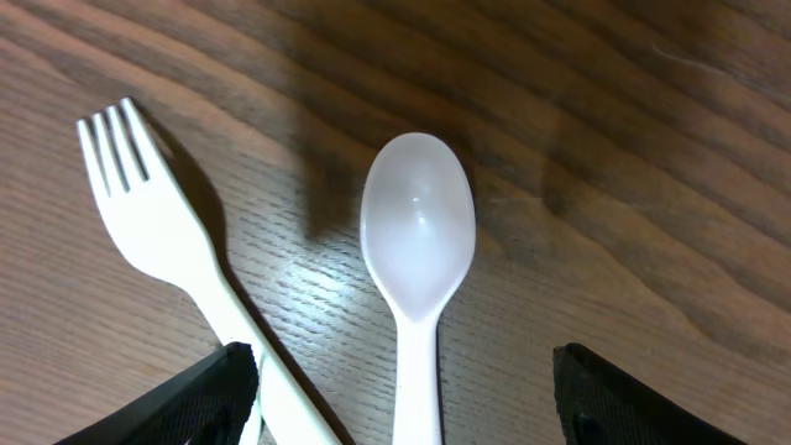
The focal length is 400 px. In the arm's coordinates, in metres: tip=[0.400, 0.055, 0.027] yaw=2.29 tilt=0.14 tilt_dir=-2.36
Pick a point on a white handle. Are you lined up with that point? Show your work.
White handle: at (410, 377)
Spot straight below the gripper: (396, 299)
Error right in the image ≈ 0.005 m
Error up in the image ≈ -0.032 m
Image right, in the arm's axes = (cos(yaw), sin(yaw)) = (cos(2.29), sin(2.29)) = (-0.659, 0.752)
Image up, in the arm's axes = (-sin(yaw), cos(yaw)) = (-0.752, -0.659)
Move = error right * image right + error up * image up = 0.005 * (-0.659, 0.752) + (-0.032) * (-0.752, -0.659) = (0.021, 0.025) m
Target = tip + move = (0.400, 0.055) + (0.021, 0.025) = (0.421, 0.080) m
Length of the move = sqrt(0.021^2 + 0.025^2) = 0.033 m
Lined up (within 0.02 m)? 0.033 >= 0.02, so no
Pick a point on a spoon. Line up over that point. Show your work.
Spoon: at (415, 211)
Spot straight below the gripper: (396, 299)
Error right in the image ≈ 0.005 m
Error up in the image ≈ 0.029 m
Image right, in the arm's axes = (cos(yaw), sin(yaw)) = (cos(2.29), sin(2.29)) = (-0.659, 0.752)
Image up, in the arm's axes = (-sin(yaw), cos(yaw)) = (-0.752, -0.659)
Move = error right * image right + error up * image up = 0.005 * (-0.659, 0.752) + 0.029 * (-0.752, -0.659) = (-0.025, -0.015) m
Target = tip + move = (0.400, 0.055) + (-0.025, -0.015) = (0.375, 0.040) m
Length of the move = sqrt((-0.025)^2 + (-0.015)^2) = 0.029 m
Lined up before moving (within 0.02 m)? 0.029 >= 0.02, so no
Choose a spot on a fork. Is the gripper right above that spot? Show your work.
Fork: at (152, 223)
Spot straight below the gripper: (396, 299)
Error right in the image ≈ -0.074 m
Error up in the image ≈ 0.023 m
Image right, in the arm's axes = (cos(yaw), sin(yaw)) = (cos(2.29), sin(2.29)) = (-0.659, 0.752)
Image up, in the arm's axes = (-sin(yaw), cos(yaw)) = (-0.752, -0.659)
Move = error right * image right + error up * image up = -0.074 * (-0.659, 0.752) + 0.023 * (-0.752, -0.659) = (0.031, -0.071) m
Target = tip + move = (0.400, 0.055) + (0.031, -0.071) = (0.431, -0.016) m
Length of the move = sqrt(0.031^2 + (-0.071)^2) = 0.077 m
Lined up (within 0.02 m)? 0.077 >= 0.02, so no
